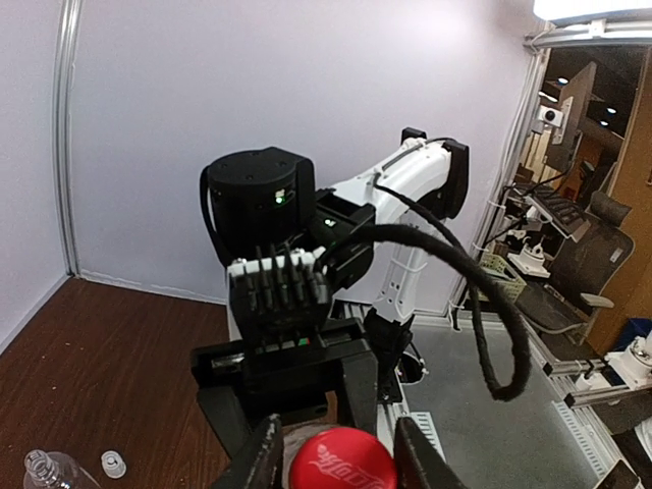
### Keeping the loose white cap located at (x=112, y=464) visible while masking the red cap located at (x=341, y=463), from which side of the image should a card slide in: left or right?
right

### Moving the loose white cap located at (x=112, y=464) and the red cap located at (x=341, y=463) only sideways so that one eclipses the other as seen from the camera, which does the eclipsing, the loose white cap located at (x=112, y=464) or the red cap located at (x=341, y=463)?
the red cap

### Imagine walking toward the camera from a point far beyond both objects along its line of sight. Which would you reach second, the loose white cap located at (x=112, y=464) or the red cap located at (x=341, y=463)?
the red cap

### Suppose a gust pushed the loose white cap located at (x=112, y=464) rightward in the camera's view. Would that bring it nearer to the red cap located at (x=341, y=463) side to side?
yes

